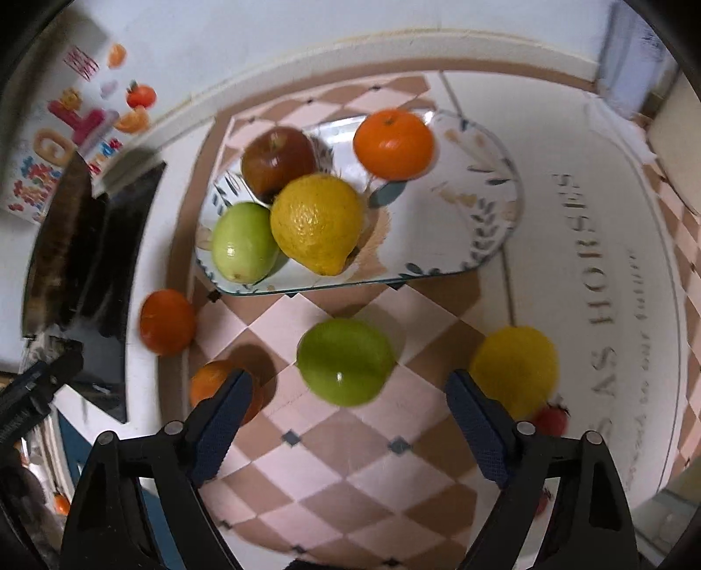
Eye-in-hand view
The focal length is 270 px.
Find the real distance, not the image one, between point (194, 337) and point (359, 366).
About 18.0cm

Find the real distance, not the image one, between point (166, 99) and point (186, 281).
About 32.2cm

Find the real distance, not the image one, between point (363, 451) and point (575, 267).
About 21.8cm

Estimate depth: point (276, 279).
About 19.8cm

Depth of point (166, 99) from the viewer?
About 26.7cm

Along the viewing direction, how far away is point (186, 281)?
About 24.9cm

